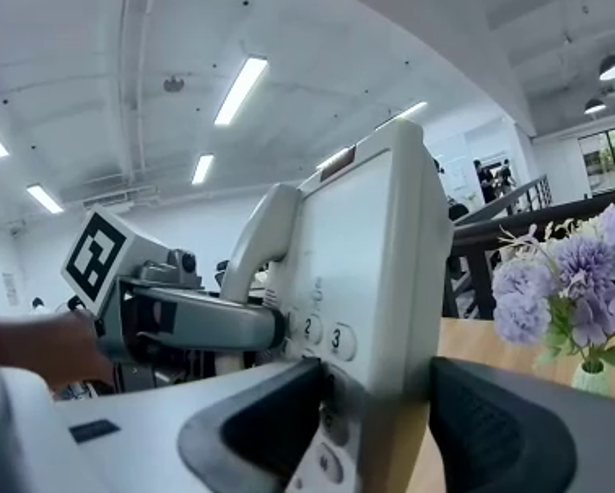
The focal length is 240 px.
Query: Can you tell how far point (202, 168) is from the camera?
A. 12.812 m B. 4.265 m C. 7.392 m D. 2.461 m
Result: B
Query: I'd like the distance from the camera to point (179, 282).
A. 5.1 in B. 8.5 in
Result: B
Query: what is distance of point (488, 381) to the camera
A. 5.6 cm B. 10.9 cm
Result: A
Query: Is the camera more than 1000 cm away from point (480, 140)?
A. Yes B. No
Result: B
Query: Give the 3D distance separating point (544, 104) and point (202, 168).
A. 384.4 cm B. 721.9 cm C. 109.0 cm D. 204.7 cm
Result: B
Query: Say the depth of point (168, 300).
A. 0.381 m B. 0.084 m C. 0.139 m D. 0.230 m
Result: C
